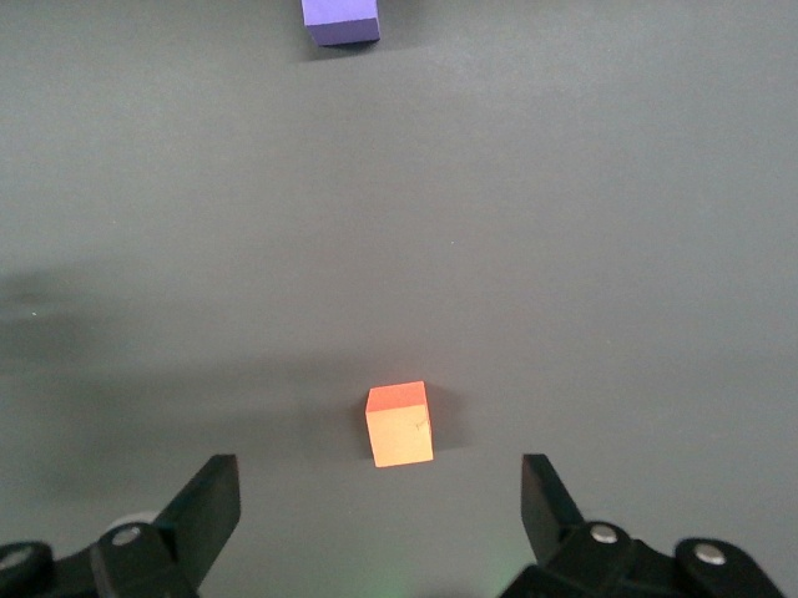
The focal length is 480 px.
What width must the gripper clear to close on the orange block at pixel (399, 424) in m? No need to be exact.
0.07 m
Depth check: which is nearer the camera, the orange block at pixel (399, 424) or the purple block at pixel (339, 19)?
The purple block
